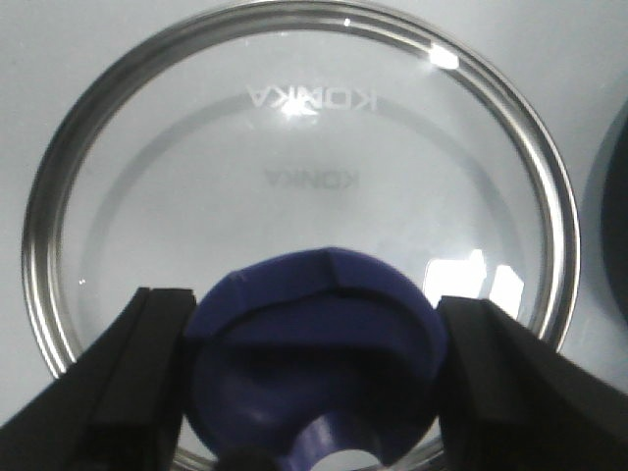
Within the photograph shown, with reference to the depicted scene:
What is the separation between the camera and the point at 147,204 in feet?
0.578

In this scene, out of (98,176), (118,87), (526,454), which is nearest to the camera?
(526,454)

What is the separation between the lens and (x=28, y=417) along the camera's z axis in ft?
0.225

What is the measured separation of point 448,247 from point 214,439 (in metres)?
0.123

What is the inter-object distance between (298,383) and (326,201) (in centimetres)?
9.7

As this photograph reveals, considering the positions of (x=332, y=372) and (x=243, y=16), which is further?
(x=243, y=16)

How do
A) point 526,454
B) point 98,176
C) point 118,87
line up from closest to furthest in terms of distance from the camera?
point 526,454, point 118,87, point 98,176

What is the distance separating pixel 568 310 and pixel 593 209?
5.6cm

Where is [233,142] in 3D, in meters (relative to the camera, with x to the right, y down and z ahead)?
(-0.030, -0.026, 0.174)

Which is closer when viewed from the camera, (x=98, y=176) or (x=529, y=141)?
(x=529, y=141)

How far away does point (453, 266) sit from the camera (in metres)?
0.189

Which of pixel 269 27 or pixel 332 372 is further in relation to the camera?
pixel 269 27

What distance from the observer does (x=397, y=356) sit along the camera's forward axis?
0.295 feet

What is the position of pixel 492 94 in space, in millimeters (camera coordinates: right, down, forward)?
(56, -38, 153)

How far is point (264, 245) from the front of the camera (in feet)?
0.598

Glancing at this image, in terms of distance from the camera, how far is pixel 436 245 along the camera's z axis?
0.612 ft

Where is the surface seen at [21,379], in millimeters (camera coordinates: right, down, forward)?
(-113, 64, 187)

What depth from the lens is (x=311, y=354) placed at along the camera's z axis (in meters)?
0.089

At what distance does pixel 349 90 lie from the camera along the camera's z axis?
6.81 inches

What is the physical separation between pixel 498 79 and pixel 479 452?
11.4 centimetres

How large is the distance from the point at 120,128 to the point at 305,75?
6.8 centimetres

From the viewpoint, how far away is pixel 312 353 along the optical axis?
8.9cm

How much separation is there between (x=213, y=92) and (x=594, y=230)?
0.504 feet
